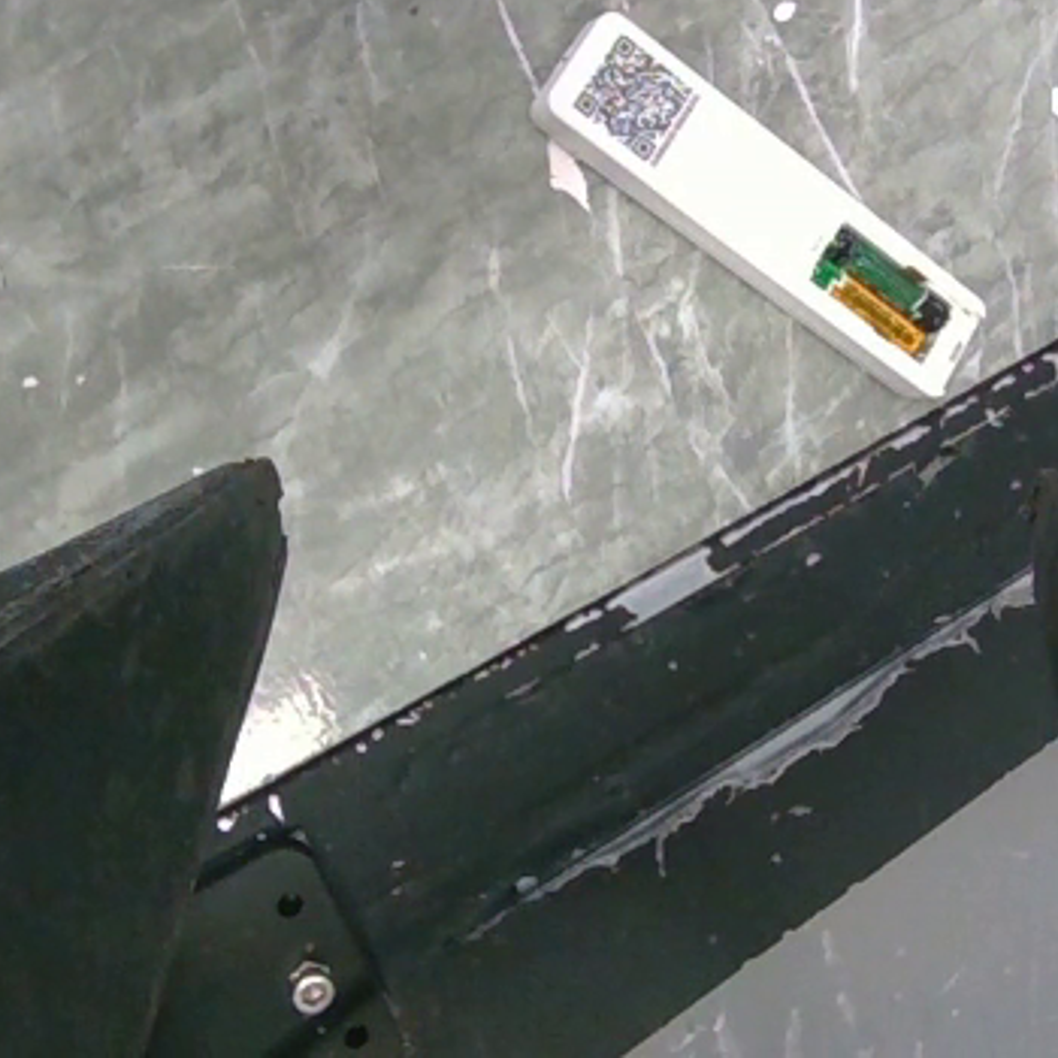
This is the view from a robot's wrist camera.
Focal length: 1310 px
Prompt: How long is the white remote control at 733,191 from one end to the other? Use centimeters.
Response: 14.9 centimeters

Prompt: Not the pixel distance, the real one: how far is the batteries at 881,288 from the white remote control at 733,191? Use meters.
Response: 0.055 meters

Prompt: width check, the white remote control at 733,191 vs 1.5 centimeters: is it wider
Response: yes

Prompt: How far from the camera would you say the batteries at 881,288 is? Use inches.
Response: 15.3 inches

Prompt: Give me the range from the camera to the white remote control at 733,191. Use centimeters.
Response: 36.8 centimeters

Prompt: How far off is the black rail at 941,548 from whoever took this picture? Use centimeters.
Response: 41.8 centimeters

